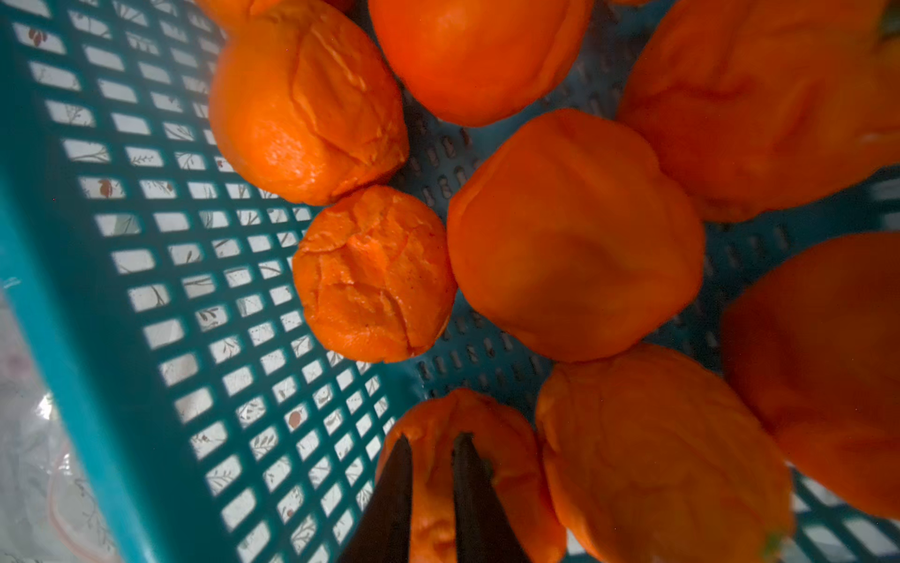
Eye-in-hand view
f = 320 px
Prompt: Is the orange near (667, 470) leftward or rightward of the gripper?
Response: Going by the photo, right.

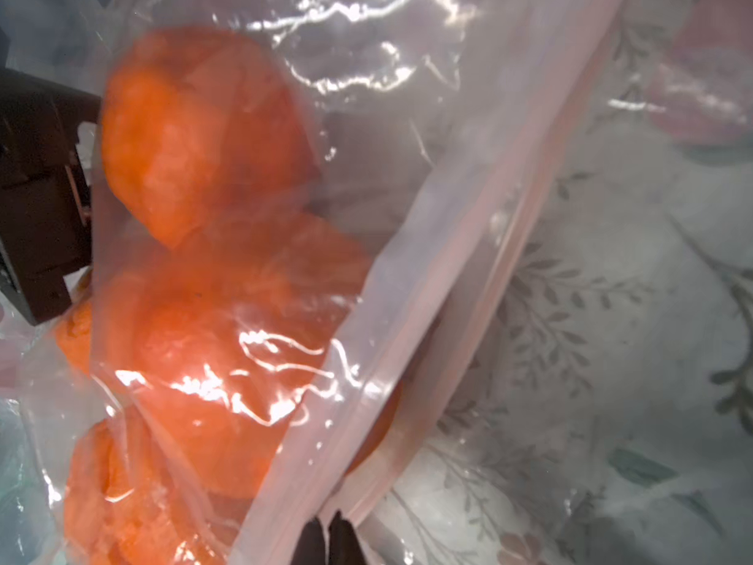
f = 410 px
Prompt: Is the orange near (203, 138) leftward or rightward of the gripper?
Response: Going by the photo, left.

